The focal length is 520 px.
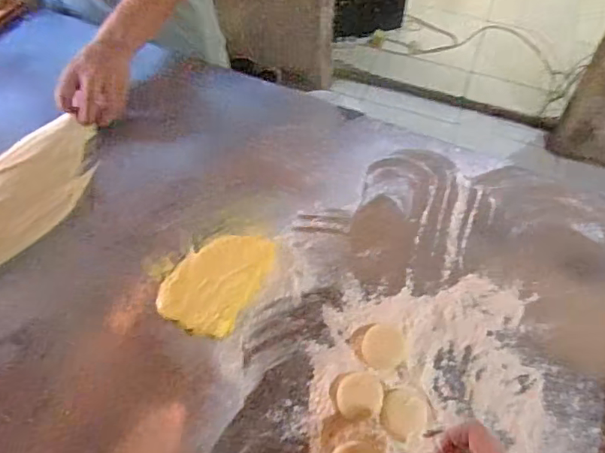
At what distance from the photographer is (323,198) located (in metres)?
0.698

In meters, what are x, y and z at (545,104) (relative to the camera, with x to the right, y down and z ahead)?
(0.980, -0.492, 2.030)

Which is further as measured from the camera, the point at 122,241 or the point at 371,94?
the point at 371,94

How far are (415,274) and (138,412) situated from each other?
34.5 centimetres

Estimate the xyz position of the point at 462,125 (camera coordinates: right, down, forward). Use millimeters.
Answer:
(673, -420, 2125)

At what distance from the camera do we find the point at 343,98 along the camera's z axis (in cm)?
204.5

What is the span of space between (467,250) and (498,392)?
18.1 centimetres

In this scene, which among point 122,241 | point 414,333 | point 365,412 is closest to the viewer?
point 365,412

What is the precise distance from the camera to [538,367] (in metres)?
0.559

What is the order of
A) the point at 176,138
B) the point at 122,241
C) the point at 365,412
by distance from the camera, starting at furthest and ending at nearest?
1. the point at 176,138
2. the point at 122,241
3. the point at 365,412

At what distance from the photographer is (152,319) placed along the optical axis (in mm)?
597

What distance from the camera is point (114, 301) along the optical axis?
611 mm

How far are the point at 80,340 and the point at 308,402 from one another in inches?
10.45

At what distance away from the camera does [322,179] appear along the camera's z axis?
2.350ft

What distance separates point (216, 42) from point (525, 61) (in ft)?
4.991

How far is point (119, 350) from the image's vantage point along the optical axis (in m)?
0.578

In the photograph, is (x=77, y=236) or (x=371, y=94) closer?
(x=77, y=236)

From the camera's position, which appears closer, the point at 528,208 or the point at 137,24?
the point at 528,208

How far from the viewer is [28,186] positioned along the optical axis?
68.4 cm

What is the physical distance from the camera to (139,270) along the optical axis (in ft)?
2.076

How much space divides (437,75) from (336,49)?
45.2 cm

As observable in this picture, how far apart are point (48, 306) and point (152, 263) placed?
0.124 metres

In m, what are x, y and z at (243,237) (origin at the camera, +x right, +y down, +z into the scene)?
(-0.072, 0.013, 0.653)
